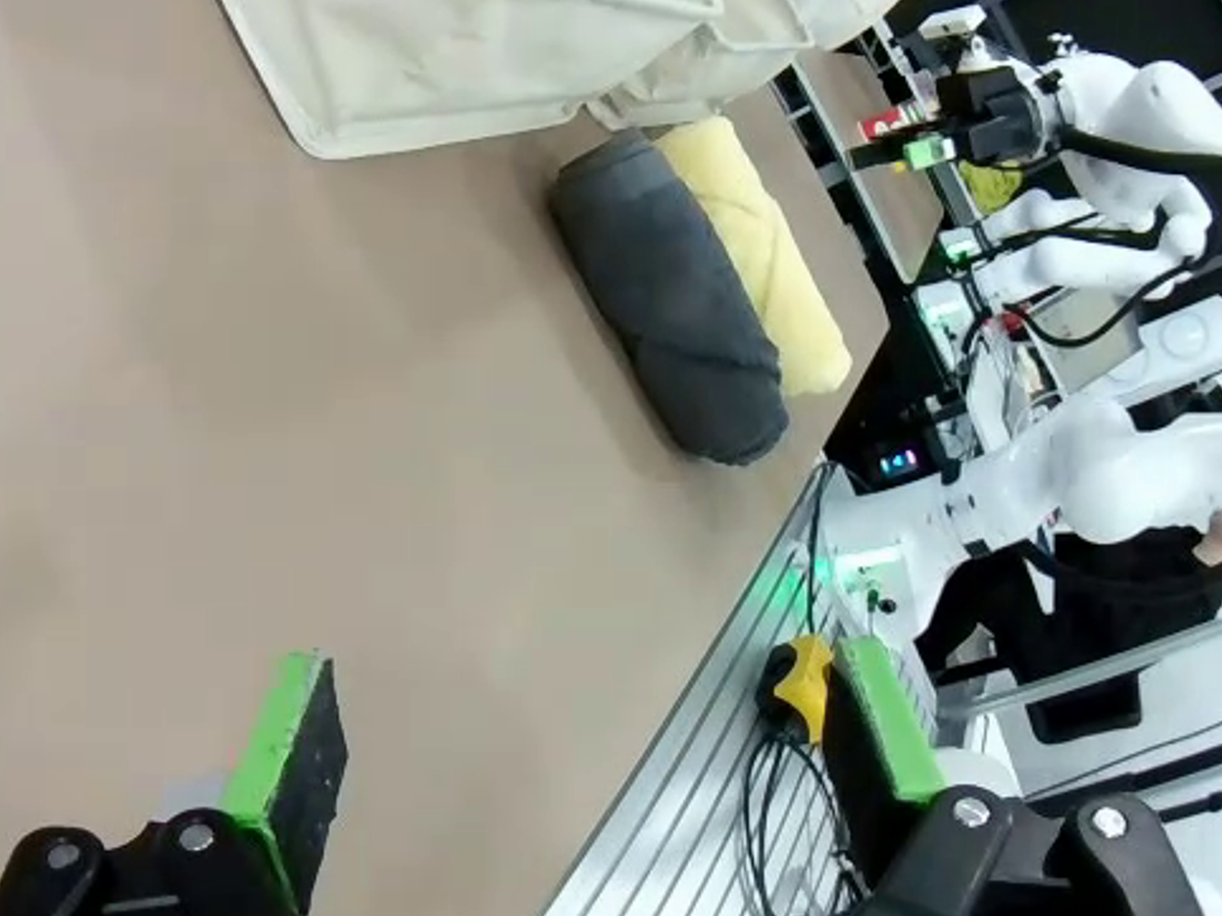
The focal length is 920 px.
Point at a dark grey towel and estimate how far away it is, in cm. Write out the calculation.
Pixel: (654, 264)
Opposite edges: (593, 153), (759, 457)
Size in pixels = √((759 − 593)² + (457 − 153)²) = 346 px
Actual size ≈ 20.4 cm
Depth = focal length × actual size ÷ size in pixels = 920 × 20.4 ÷ 346 = 54.2 cm
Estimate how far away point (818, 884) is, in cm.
79.0
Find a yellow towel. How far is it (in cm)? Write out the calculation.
Pixel: (709, 158)
Opposite edges: (690, 124), (829, 391)
Size in pixels = √((829 − 690)² + (391 − 124)²) = 301 px
Actual size ≈ 22.3 cm
Depth = focal length × actual size ÷ size in pixels = 920 × 22.3 ÷ 301 = 68.2 cm
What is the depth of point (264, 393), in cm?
33.1
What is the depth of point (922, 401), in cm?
207.3
